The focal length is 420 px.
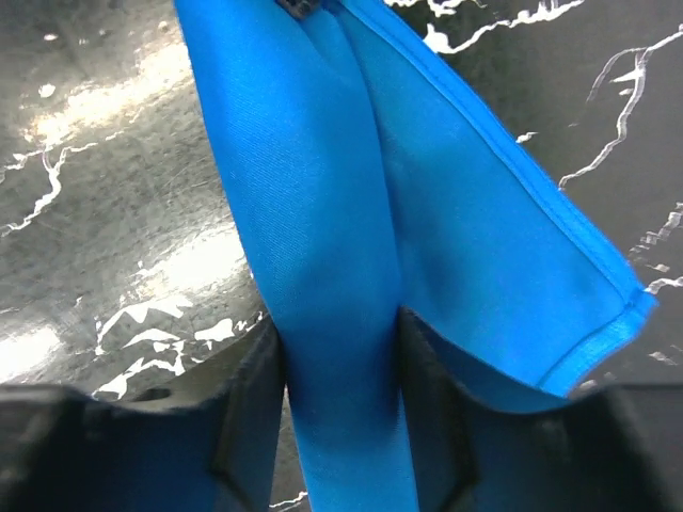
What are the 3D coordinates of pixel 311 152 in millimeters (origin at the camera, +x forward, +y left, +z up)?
(111, 9, 29)

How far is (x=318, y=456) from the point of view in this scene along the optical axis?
135 mm

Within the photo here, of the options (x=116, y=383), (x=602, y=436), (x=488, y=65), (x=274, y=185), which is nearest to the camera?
(x=602, y=436)

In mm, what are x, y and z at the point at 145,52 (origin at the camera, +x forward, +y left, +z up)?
(126, 61, 63)

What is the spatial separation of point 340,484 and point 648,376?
0.446ft

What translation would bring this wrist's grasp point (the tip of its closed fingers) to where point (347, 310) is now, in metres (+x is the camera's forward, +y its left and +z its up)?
(-0.028, -0.002, 0.005)

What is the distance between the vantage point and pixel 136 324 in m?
0.150

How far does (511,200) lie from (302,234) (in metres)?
0.077

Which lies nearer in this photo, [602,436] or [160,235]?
[602,436]

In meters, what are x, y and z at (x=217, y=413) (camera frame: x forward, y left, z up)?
(0.063, 0.019, -0.023)

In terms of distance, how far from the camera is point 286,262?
116mm

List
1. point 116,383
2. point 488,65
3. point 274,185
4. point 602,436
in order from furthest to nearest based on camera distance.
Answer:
point 116,383
point 488,65
point 274,185
point 602,436

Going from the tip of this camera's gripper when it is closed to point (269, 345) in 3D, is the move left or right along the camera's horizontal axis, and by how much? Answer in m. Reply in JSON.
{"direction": "left", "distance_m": 0.018}

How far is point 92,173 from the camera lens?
13.4cm

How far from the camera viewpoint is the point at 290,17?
114 millimetres

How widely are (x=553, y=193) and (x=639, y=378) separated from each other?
93 mm

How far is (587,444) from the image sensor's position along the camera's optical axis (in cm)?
3.3

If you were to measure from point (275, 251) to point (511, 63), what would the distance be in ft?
0.320

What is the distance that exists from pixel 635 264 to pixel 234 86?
0.156m

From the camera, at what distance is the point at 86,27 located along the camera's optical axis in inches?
4.84

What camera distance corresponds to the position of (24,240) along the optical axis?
13.9cm

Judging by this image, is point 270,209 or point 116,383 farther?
point 116,383

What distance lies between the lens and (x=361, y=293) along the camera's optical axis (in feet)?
0.400

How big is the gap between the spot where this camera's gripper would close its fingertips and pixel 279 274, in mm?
39

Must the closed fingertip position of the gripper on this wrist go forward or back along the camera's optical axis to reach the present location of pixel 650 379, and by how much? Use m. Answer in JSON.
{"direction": "forward", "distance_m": 0.025}

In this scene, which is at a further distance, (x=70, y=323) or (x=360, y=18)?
(x=70, y=323)

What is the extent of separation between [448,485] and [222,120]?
99 mm
